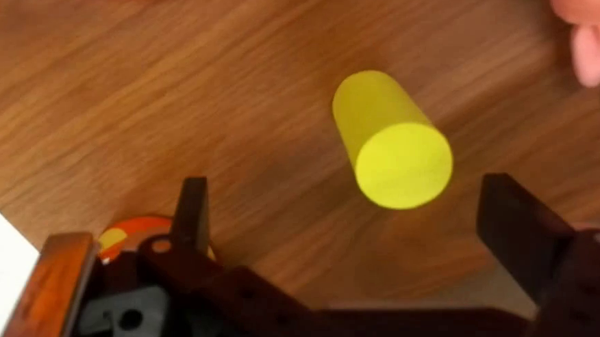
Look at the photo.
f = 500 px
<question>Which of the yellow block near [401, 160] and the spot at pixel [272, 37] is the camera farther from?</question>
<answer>Between the yellow block near [401, 160] and the spot at pixel [272, 37], the object deeper in the scene is the spot at pixel [272, 37].</answer>
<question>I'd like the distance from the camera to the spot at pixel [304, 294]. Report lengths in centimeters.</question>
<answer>The distance from the camera to the spot at pixel [304, 294] is 26.4 centimeters.</answer>
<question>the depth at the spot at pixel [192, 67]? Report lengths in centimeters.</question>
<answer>Along the camera's viewing axis, the spot at pixel [192, 67] is 20.8 centimeters out.</answer>
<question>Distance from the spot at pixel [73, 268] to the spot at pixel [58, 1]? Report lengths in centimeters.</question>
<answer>A straight line from the spot at pixel [58, 1] to the spot at pixel [73, 268] would be 13.8 centimeters long.</answer>
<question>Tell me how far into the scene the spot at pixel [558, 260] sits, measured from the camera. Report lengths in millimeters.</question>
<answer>The camera is separated from the spot at pixel [558, 260] by 132 millimeters.</answer>
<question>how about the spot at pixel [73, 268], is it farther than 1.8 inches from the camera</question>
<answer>yes</answer>
